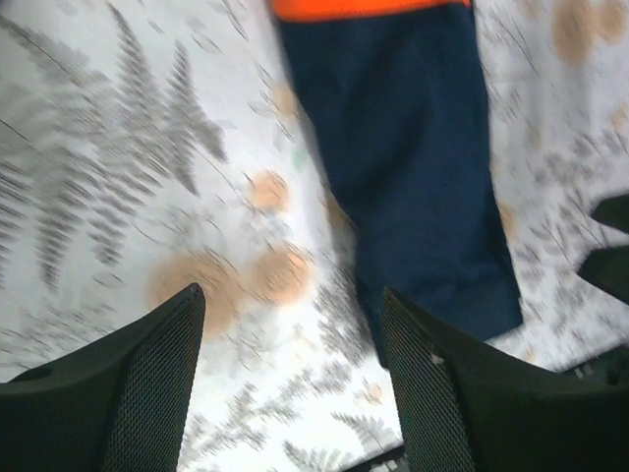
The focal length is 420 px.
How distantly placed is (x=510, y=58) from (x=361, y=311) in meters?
0.176

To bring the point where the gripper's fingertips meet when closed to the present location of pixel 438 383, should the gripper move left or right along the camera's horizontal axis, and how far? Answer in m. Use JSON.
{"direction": "right", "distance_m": 0.034}

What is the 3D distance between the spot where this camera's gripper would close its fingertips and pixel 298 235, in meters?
0.059

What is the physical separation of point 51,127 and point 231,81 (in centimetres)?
7.3

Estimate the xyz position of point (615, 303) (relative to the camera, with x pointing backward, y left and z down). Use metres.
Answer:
(-0.335, -0.235, 0.053)

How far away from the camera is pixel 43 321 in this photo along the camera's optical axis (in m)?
0.158

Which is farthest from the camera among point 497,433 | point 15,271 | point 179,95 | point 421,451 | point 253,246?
point 253,246

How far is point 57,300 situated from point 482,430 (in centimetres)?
15.6

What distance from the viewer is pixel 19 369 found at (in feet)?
0.512

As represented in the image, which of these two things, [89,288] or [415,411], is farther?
[89,288]

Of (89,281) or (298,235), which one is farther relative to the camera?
(298,235)

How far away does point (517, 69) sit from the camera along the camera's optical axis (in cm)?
26.0

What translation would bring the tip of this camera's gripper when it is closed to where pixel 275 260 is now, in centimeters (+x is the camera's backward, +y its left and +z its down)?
(-5.1, 1.1, -0.9)

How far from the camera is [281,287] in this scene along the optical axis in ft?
0.666

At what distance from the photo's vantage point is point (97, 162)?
16.2cm

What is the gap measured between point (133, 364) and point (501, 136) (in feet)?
0.809

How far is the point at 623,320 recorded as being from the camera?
0.343 metres

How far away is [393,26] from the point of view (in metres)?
0.182

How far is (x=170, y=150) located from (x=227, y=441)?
136 millimetres

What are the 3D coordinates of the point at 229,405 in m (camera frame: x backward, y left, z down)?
(-0.197, 0.040, 0.080)

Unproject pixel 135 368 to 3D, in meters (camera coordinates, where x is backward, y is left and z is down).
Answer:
(-0.087, 0.038, 0.028)

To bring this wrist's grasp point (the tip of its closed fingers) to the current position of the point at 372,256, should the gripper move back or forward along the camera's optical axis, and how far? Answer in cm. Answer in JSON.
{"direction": "forward", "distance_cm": 4.9}

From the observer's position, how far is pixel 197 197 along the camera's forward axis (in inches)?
7.10

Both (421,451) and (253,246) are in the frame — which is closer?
(421,451)

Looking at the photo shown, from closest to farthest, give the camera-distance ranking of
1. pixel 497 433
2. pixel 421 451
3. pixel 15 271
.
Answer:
pixel 497 433
pixel 421 451
pixel 15 271

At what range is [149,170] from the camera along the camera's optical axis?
17.1cm

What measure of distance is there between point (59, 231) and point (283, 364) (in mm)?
116
